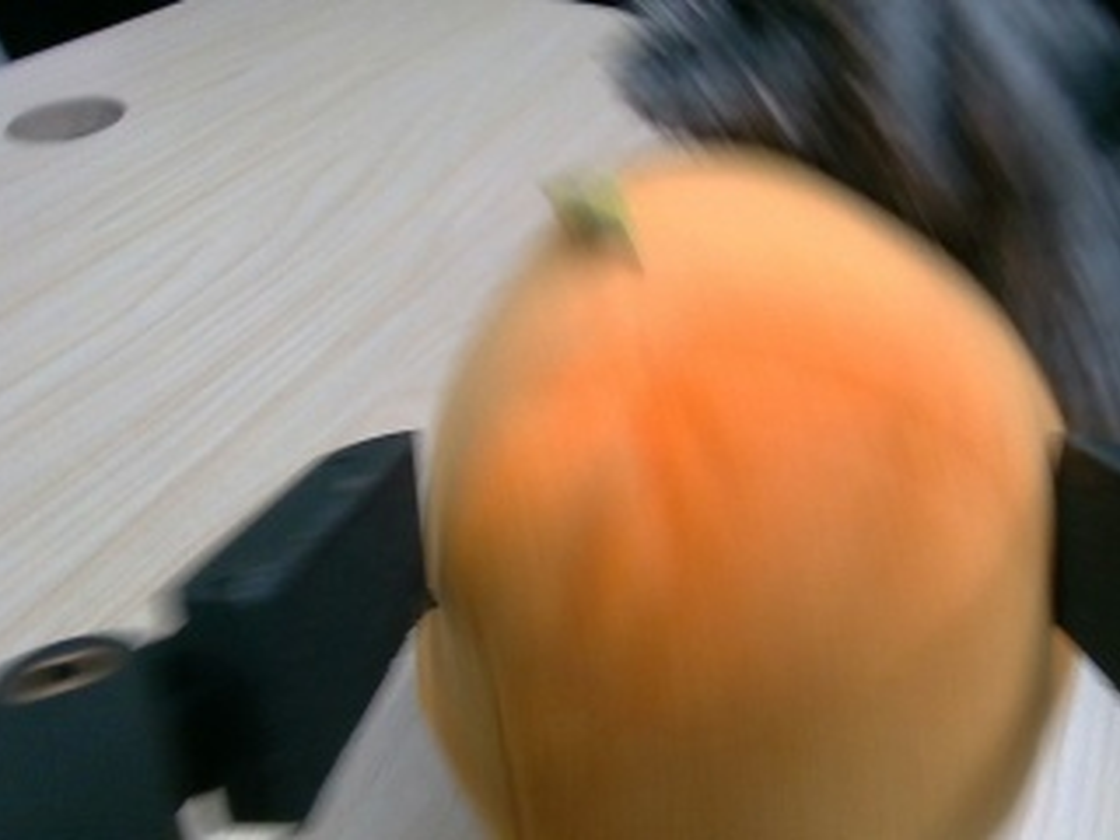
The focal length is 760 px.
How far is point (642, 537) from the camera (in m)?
0.08
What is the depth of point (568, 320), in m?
0.09
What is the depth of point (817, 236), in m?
0.09
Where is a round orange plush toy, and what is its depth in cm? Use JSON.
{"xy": [740, 642], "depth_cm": 8.2}
